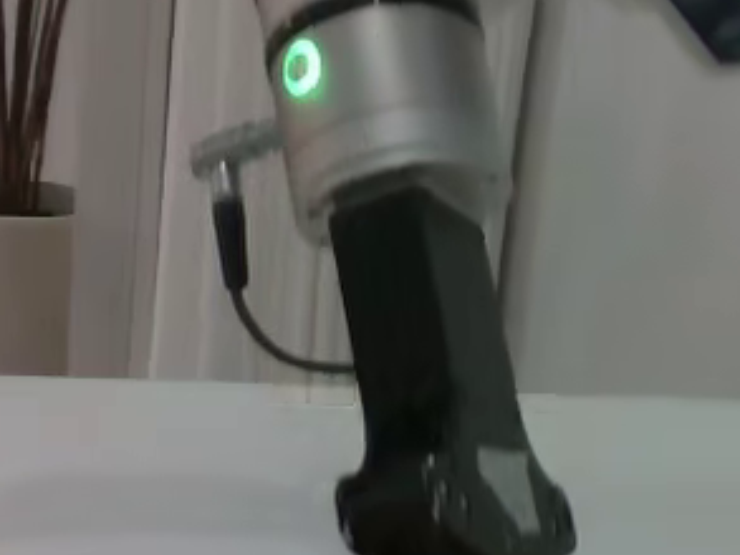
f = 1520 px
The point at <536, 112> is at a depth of 1.677 meters.
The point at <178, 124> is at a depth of 1.641 meters.
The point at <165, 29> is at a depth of 1.697 meters.
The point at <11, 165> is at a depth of 2.276 meters.
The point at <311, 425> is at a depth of 0.747 meters.
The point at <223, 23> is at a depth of 1.611 meters.
